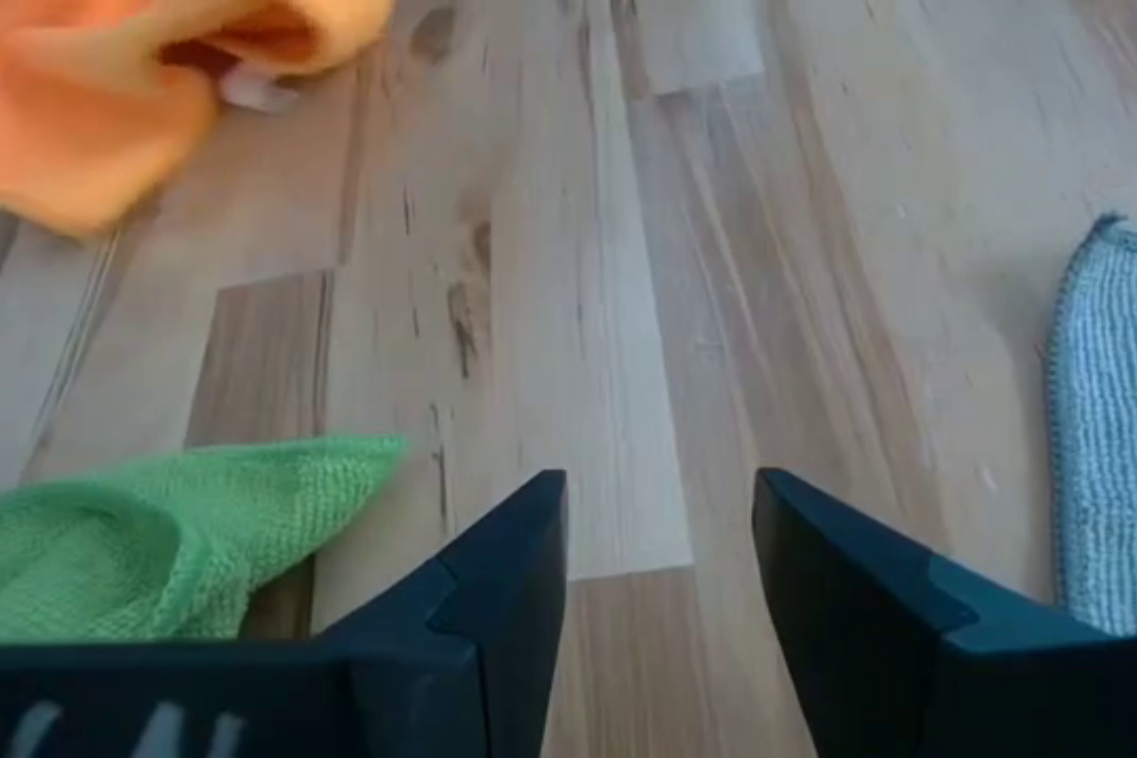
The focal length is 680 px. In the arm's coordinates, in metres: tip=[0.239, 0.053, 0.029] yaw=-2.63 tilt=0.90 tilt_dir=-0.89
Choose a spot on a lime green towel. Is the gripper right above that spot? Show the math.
Lime green towel: at (121, 554)
Spot straight below the gripper: (691, 562)
Offset right in the image: about -0.123 m
Offset up in the image: about 0.002 m
Image right, in the arm's axes = (cos(yaw), sin(yaw)) = (cos(-2.63), sin(-2.63)) = (-0.872, -0.490)
Image up, in the arm's axes = (-sin(yaw), cos(yaw)) = (0.490, -0.872)
Move = offset right * image right + offset up * image up = -0.123 * (-0.872, -0.490) + 0.002 * (0.490, -0.872) = (0.108, 0.059) m
New position = tip + move = (0.239, 0.053) + (0.108, 0.059) = (0.347, 0.112) m
Distance to move = sqrt(0.108^2 + 0.059^2) = 0.123 m
Lined up (within 0.02 m)? 0.123 >= 0.02, so no
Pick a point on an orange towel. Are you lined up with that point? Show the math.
Orange towel: at (66, 118)
Spot straight below the gripper: (691, 562)
Offset right in the image: about -0.190 m
Offset up in the image: about 0.146 m
Image right, in the arm's axes = (cos(yaw), sin(yaw)) = (cos(-2.63), sin(-2.63)) = (-0.872, -0.490)
Image up, in the arm's axes = (-sin(yaw), cos(yaw)) = (0.490, -0.872)
Move = offset right * image right + offset up * image up = -0.190 * (-0.872, -0.490) + 0.146 * (0.490, -0.872) = (0.237, -0.034) m
New position = tip + move = (0.239, 0.053) + (0.237, -0.034) = (0.476, 0.019) m
Distance to move = sqrt(0.237^2 + (-0.034)^2) = 0.239 m
Lined up (within 0.02 m)? 0.239 >= 0.02, so no
